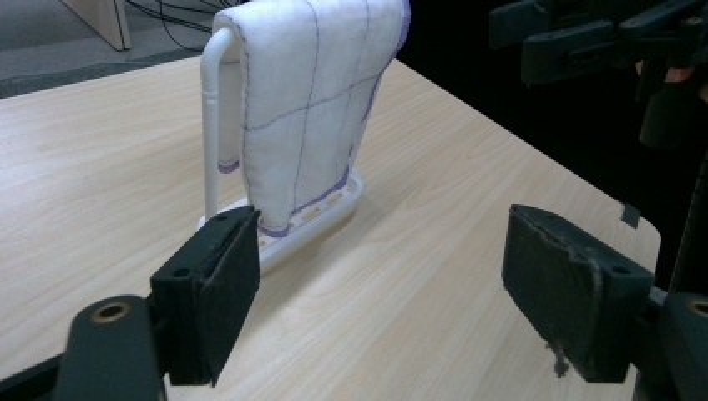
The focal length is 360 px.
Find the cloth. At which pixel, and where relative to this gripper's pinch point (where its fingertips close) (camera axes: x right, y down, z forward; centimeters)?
[309,109], offset (-3.6, -6.1, 9.9)

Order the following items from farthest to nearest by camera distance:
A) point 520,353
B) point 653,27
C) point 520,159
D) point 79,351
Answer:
point 520,159 > point 520,353 > point 653,27 > point 79,351

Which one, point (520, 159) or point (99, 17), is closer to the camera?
point (520, 159)

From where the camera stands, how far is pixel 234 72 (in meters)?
0.174

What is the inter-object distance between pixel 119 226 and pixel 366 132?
28.8 centimetres

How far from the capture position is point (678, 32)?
17.3 cm

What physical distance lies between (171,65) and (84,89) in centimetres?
10.2

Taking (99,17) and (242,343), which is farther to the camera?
(99,17)

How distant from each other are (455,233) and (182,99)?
13.38 inches

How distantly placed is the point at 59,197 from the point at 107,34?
5.059 ft

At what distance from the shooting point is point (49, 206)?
11.26 inches

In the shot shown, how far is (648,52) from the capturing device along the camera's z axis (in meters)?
0.176

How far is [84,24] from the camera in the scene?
1519 mm

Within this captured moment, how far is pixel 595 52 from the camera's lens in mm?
178

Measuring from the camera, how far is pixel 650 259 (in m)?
0.441

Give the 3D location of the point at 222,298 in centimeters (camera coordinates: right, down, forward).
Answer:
(-2.7, 2.0, 7.3)

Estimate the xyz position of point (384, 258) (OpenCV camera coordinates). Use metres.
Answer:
(0.028, 0.053, 0.338)

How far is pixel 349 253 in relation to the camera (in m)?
0.331
